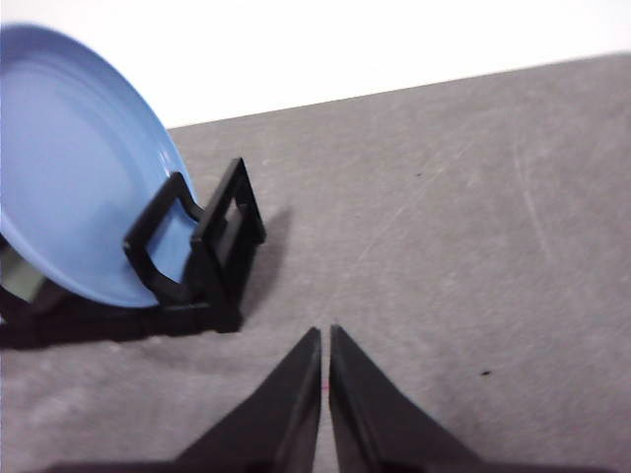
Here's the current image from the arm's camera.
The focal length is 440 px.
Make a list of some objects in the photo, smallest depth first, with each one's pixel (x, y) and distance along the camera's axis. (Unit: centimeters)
- blue plate: [83, 154]; 32.4 cm
- black dish rack: [227, 236]; 33.7 cm

